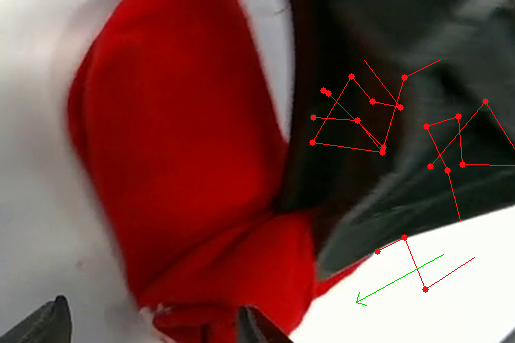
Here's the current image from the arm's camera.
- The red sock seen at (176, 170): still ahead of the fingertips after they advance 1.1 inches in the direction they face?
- Yep.
